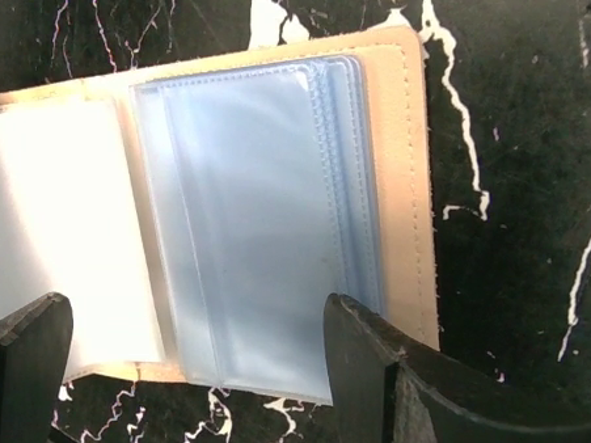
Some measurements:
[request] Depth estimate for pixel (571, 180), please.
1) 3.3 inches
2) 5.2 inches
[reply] 2) 5.2 inches
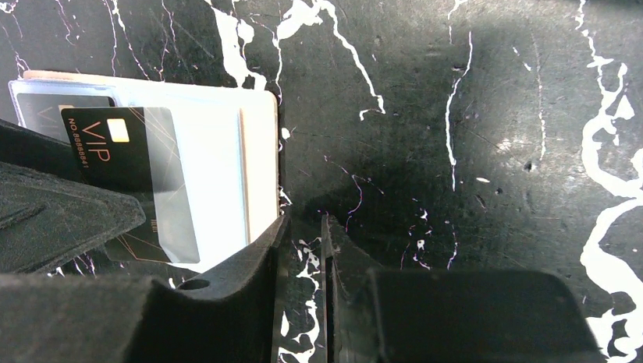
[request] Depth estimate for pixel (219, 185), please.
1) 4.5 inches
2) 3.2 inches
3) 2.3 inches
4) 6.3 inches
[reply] 4) 6.3 inches
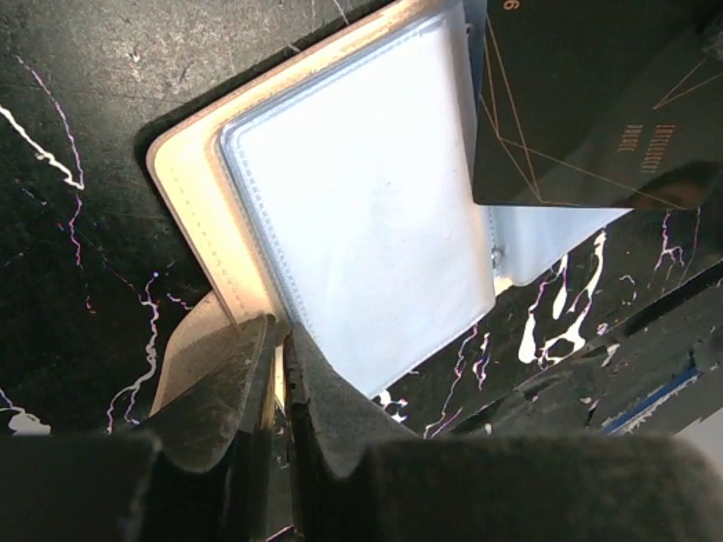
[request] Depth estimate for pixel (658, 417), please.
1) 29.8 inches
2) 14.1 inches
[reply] 2) 14.1 inches
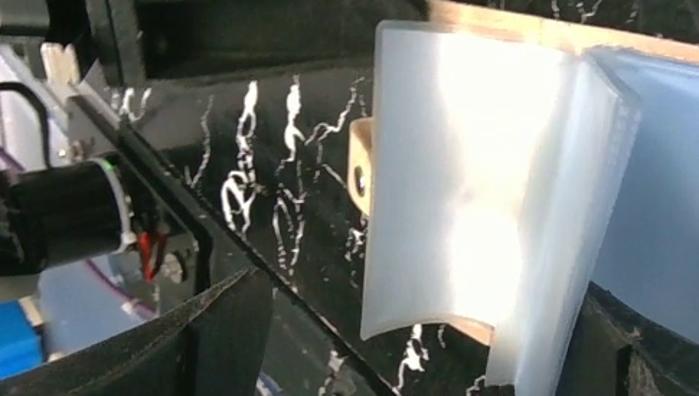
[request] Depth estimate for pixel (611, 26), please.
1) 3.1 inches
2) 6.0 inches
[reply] 2) 6.0 inches
